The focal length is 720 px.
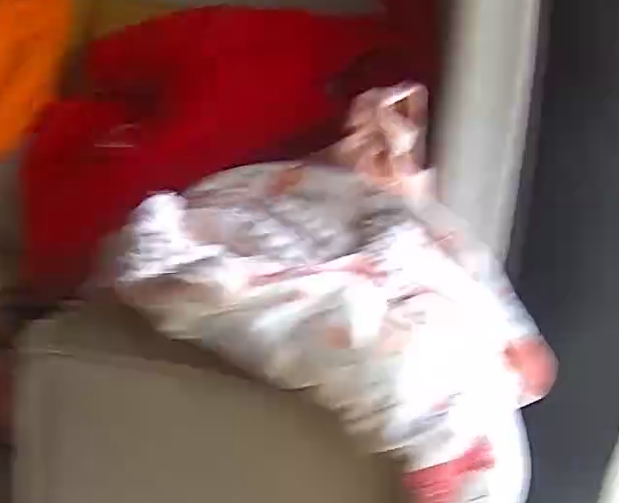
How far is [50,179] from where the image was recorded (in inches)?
35.27

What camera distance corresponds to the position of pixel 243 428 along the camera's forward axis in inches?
15.62

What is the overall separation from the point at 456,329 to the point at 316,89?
1.648 ft

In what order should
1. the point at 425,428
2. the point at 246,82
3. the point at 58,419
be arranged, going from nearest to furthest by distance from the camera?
1. the point at 425,428
2. the point at 58,419
3. the point at 246,82

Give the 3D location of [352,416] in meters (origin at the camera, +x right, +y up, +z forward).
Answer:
(0.023, -0.083, 0.360)

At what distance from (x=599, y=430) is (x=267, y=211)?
0.592 m

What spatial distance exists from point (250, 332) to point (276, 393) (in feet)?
0.163

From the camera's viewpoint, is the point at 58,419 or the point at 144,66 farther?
the point at 144,66

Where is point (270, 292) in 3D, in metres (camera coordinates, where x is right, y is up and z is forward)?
(-0.019, -0.020, 0.359)

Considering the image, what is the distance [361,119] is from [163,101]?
30.6cm

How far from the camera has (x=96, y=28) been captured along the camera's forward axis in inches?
45.51

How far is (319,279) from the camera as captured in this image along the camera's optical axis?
0.376 m

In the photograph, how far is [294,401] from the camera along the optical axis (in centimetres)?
38.8

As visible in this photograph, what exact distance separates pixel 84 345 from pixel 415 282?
20.5 centimetres

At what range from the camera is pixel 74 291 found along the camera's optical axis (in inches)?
31.79

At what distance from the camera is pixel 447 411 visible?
363 mm

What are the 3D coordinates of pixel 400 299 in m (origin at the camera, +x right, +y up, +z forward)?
(0.052, -0.026, 0.411)

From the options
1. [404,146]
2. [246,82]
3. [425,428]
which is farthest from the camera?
[246,82]

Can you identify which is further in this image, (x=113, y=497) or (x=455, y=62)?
(x=455, y=62)

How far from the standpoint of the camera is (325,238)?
586 millimetres

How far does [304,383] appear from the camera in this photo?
35.8cm

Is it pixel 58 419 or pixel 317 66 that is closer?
pixel 58 419

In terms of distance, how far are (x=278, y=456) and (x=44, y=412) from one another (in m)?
0.149
